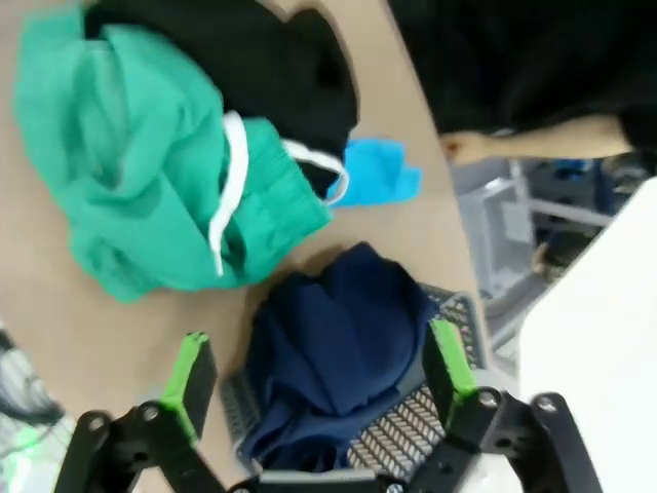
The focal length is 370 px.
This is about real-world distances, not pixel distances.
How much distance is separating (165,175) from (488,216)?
5.623 ft

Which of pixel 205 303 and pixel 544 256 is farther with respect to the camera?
pixel 544 256

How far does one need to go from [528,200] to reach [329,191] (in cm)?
185.8

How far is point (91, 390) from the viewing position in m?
0.346

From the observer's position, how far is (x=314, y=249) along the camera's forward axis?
0.434 meters

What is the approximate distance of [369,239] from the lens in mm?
462

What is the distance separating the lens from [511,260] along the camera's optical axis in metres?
1.810

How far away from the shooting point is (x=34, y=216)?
0.298 meters

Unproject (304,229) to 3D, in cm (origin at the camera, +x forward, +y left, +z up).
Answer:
(30.9, 2.4, 1.9)

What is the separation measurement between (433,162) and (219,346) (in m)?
0.363

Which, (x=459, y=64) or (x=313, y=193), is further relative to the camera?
(x=459, y=64)

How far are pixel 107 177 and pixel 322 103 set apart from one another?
0.591ft

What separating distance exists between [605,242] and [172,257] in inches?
39.35

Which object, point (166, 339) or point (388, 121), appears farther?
point (388, 121)

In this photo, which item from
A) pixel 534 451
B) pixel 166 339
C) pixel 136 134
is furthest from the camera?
pixel 166 339

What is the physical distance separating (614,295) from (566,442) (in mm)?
974

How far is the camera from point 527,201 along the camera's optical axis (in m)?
1.829

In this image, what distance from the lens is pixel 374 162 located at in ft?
1.385

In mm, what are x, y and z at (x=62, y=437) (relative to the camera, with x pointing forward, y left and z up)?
(443, 446, -303)

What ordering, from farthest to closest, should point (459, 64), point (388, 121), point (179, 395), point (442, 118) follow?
1. point (442, 118)
2. point (459, 64)
3. point (388, 121)
4. point (179, 395)

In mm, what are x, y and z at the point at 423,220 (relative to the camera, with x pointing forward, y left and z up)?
(493, -122, 44)

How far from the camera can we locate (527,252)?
1.838 metres

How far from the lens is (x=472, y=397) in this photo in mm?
90
